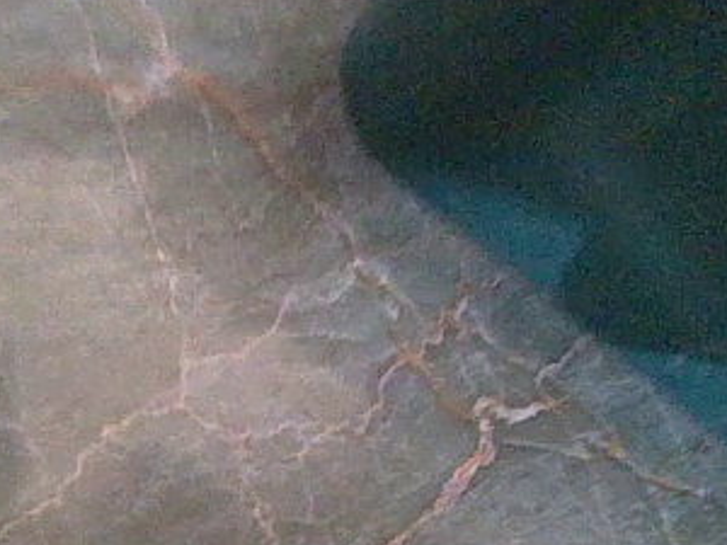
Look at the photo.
Guess how far the spot at pixel column 119, row 536 is from the lens. Answer: 11.4 cm
Quick one: depth of the spot at pixel column 119, row 350? Answer: 11.8 cm
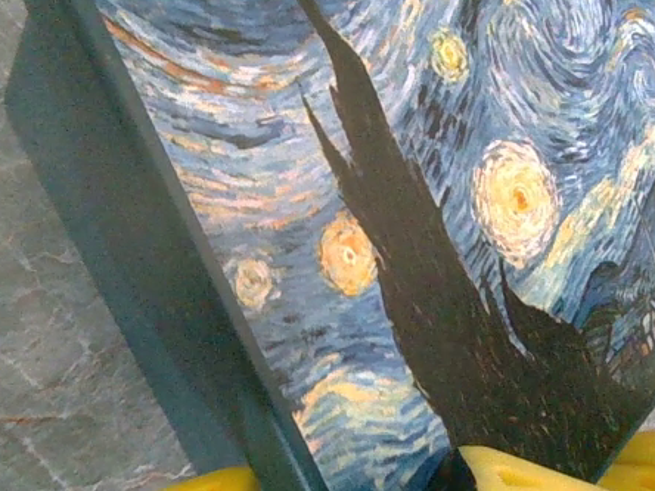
Guess how far the spot at pixel column 354, row 404 is from the lens. Answer: 8.3 cm
Quick one: depth of the spot at pixel column 309, row 133? Answer: 8.2 cm
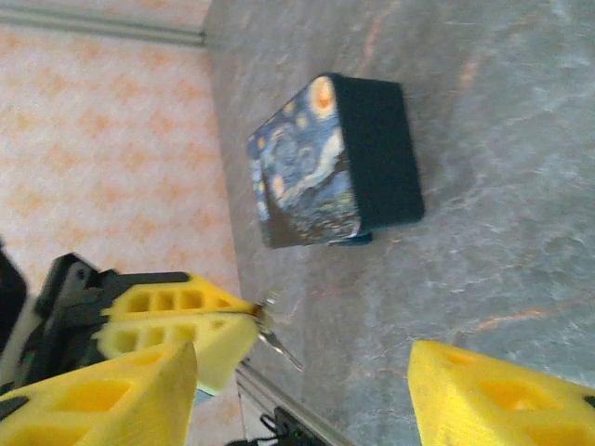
Guess how far the spot at pixel column 559, row 132 is from the lens. Answer: 21.0 cm
Quick one: depth of the spot at pixel column 389, row 26? Answer: 31.2 cm
